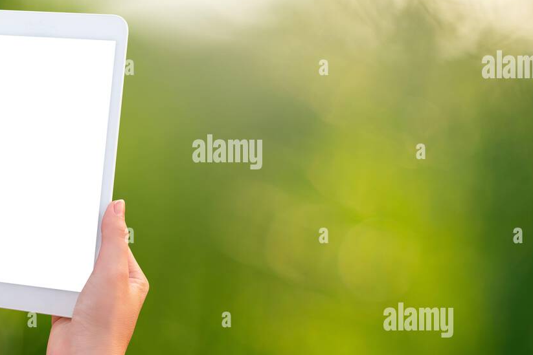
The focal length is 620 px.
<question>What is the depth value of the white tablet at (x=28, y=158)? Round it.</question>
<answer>The white tablet at (x=28, y=158) sits about 0.41 meters away.</answer>
